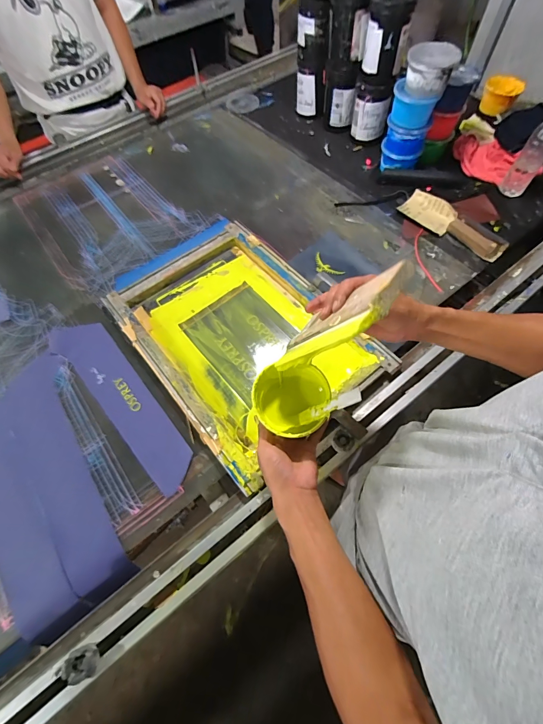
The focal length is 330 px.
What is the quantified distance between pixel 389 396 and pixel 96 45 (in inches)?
46.82

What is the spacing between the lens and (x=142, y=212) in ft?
2.951

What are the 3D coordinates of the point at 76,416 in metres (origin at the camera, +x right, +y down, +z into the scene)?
(-0.382, 0.107, 0.648)

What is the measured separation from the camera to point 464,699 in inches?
7.20

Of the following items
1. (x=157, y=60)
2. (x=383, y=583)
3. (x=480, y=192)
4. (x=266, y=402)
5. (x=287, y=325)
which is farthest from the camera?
(x=157, y=60)

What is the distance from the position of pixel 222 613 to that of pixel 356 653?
1.007 metres

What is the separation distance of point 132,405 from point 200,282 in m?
0.324

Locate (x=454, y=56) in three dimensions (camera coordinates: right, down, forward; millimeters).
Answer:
(395, -661, 714)

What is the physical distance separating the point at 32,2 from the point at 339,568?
1320 mm

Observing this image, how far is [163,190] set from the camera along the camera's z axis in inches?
36.21

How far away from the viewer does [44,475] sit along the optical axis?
1.979 ft

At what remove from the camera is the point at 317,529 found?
1.311 feet

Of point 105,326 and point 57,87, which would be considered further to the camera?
point 57,87

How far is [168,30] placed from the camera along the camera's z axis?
1309mm

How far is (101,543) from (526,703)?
585 millimetres

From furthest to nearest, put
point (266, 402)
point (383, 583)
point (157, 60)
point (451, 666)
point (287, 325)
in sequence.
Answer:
point (157, 60) > point (287, 325) > point (266, 402) > point (383, 583) > point (451, 666)

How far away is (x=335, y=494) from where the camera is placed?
1.212 metres

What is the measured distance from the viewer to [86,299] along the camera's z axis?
2.526 feet

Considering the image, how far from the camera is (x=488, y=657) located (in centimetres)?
17.1

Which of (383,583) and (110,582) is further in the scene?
(110,582)

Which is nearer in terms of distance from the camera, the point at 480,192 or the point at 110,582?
the point at 110,582

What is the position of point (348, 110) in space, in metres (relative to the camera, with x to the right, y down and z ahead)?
(0.227, -0.737, 0.969)

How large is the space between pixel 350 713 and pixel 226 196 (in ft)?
3.239
